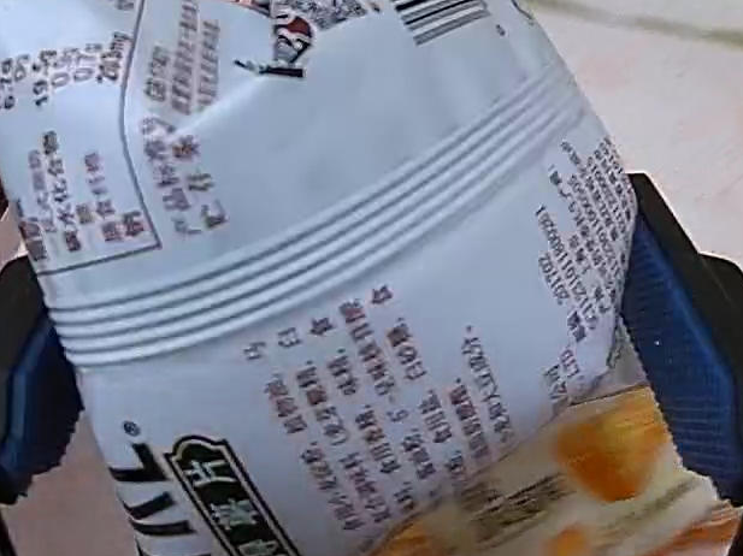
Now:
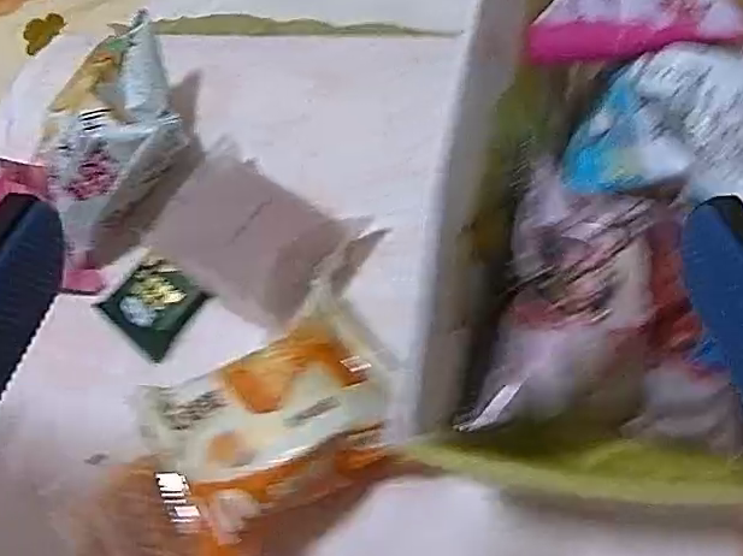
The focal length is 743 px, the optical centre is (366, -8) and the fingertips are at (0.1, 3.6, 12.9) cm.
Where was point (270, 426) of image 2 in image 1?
[627, 516]
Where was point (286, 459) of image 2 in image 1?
[646, 552]
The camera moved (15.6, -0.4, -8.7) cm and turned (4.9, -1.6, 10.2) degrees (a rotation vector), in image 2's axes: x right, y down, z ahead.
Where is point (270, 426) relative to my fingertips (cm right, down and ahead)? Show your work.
Match in image 1: (627, 516)
Lens distortion: too large to triangulate
Depth ≈ 25.4 cm
Right of the camera ≈ -3.7 cm
Down from the camera ≈ 17.1 cm
From the fingertips = (right, down, depth) - fingertips = (-3.7, 17.1, 25.4) - (0.1, 3.6, 12.9) = (-3.8, 13.5, 12.5) cm
Between the fingers? no
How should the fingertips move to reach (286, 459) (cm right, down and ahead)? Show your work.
Match in image 1: (646, 552)
Lens distortion: too large to triangulate
Depth ≈ 24.3 cm
Right of the camera ≈ -3.1 cm
Down from the camera ≈ 17.9 cm
From the fingertips = (right, down, depth) - fingertips = (-3.1, 17.9, 24.3) - (0.1, 3.6, 12.9) = (-3.2, 14.3, 11.4) cm
Between the fingers? no
